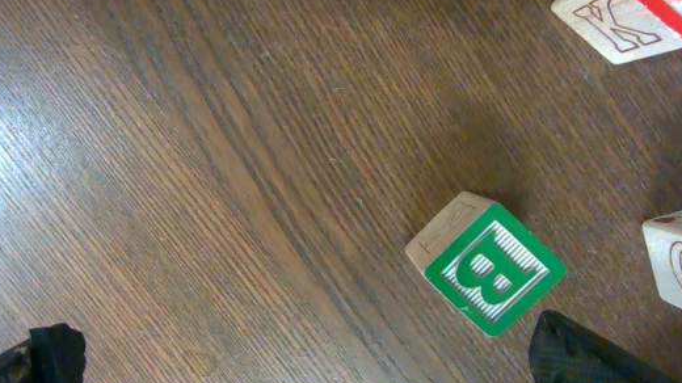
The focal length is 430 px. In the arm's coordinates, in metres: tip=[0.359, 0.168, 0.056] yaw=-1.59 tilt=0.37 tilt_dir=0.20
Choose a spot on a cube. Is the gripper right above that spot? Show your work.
Cube: pixel (677, 232)
Spot straight below the gripper: (307, 268)
Gap right in the picture ≈ 0.117 m
Gap up in the picture ≈ 0.019 m
Picture right, in the arm's axes = (cos(yaw), sin(yaw)) = (cos(-1.59), sin(-1.59)) = (-0.019, -1.000)
Picture up, in the arm's axes = (-sin(yaw), cos(yaw)) = (1.000, -0.019)
Move = gap right * picture right + gap up * picture up = 0.117 * (-0.019, -1.000) + 0.019 * (1.000, -0.019) = (0.017, -0.117) m
Target = tip + move = (0.359, 0.168) + (0.017, -0.117) = (0.376, 0.051) m
Length of the move = sqrt(0.017^2 + (-0.117)^2) = 0.118 m
Lined up (within 0.02 m)? 0.118 >= 0.02, so no
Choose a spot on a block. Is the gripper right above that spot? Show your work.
Block: pixel (636, 3)
Spot straight below the gripper: (307, 268)
Gap right in the picture ≈ 0.090 m
Gap up in the picture ≈ 0.084 m
Picture right, in the arm's axes = (cos(yaw), sin(yaw)) = (cos(-1.59), sin(-1.59)) = (-0.019, -1.000)
Picture up, in the arm's axes = (-sin(yaw), cos(yaw)) = (1.000, -0.019)
Move = gap right * picture right + gap up * picture up = 0.090 * (-0.019, -1.000) + 0.084 * (1.000, -0.019) = (0.082, -0.092) m
Target = tip + move = (0.359, 0.168) + (0.082, -0.092) = (0.441, 0.076) m
Length of the move = sqrt(0.082^2 + (-0.092)^2) = 0.123 m
Lined up (within 0.02 m)? 0.123 >= 0.02, so no
